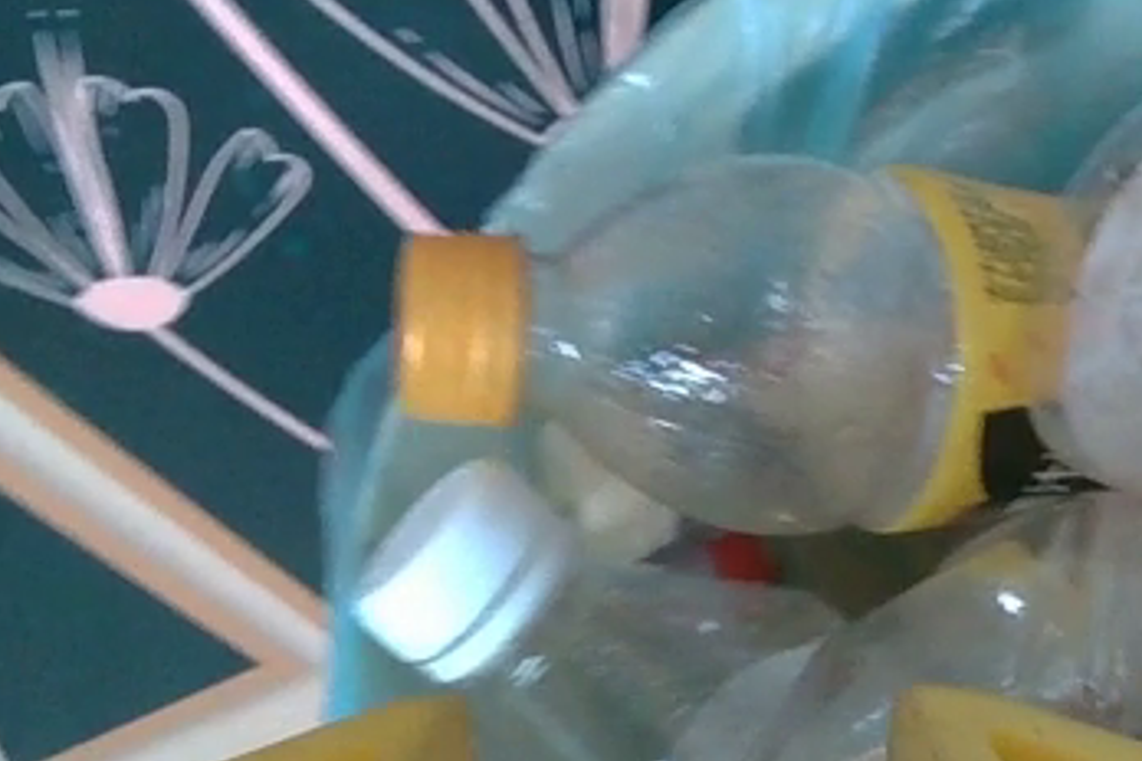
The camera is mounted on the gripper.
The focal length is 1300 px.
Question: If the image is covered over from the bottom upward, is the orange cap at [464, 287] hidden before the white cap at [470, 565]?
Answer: no

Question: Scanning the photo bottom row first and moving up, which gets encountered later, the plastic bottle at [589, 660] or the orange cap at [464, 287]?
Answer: the orange cap

